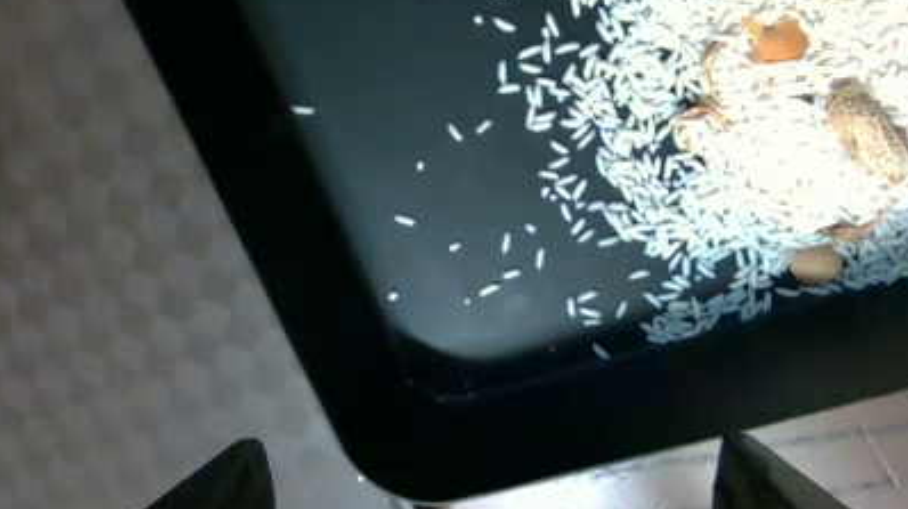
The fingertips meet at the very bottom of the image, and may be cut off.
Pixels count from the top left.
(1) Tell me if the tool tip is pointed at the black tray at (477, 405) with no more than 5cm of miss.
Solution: Nope
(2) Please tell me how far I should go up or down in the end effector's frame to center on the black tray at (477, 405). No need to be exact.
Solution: Down: 8cm
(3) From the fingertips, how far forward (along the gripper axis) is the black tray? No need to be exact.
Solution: 12cm
